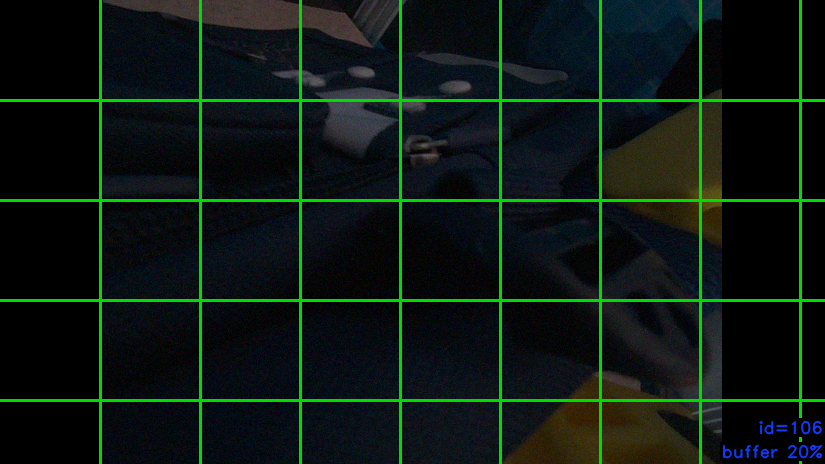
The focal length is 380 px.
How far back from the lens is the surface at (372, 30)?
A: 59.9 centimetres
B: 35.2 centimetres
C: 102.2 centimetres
A

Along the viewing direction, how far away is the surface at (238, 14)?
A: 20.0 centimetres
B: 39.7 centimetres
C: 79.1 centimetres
B

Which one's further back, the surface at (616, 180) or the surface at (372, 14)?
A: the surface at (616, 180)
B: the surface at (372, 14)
B

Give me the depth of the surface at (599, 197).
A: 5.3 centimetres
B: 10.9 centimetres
B

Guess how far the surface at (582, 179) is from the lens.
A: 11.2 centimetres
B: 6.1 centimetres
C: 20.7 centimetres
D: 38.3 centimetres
A

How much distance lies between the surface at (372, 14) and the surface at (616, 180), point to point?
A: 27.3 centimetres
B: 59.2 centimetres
B

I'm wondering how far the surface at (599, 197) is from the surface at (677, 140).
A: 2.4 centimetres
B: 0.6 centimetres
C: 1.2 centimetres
A

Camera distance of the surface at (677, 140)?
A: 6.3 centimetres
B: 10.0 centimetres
B

